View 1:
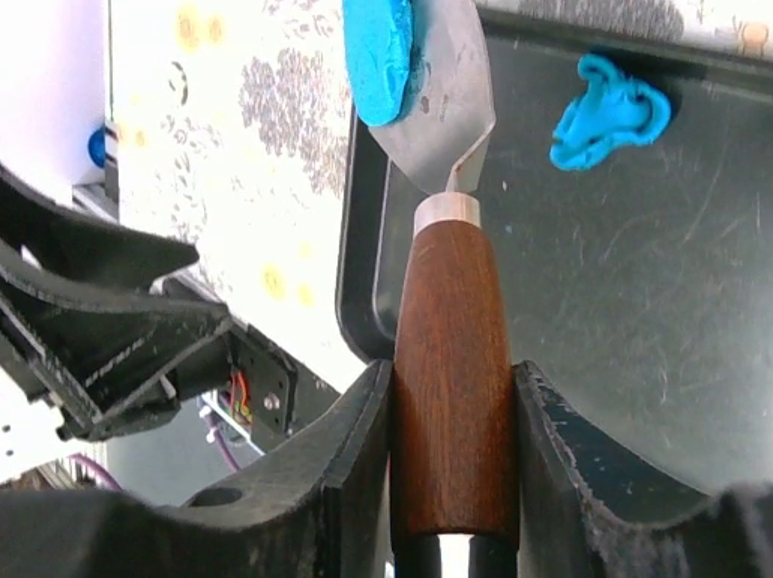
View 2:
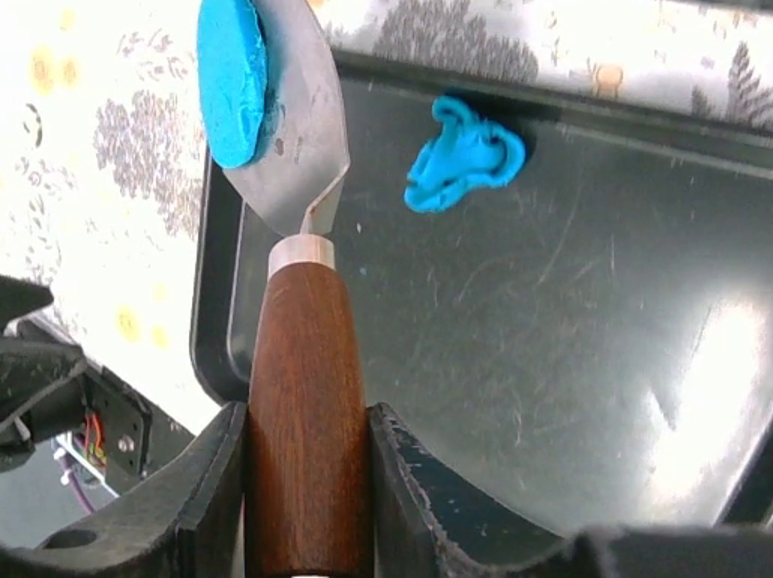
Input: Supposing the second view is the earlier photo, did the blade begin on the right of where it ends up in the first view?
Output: no
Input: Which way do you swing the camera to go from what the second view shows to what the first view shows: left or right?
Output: left
